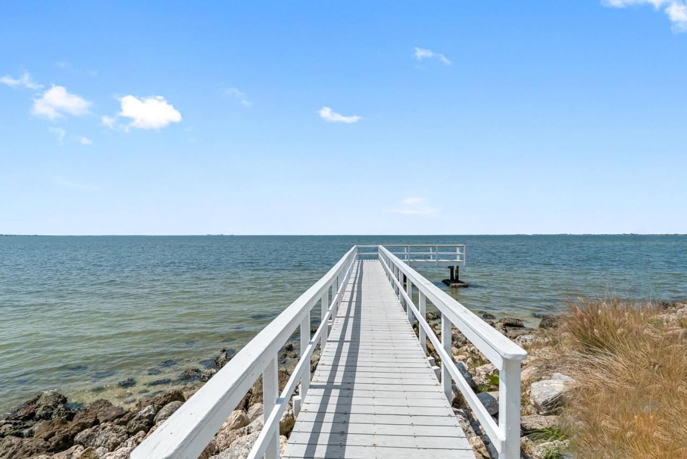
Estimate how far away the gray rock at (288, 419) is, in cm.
428.1
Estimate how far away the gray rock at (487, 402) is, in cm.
496.5
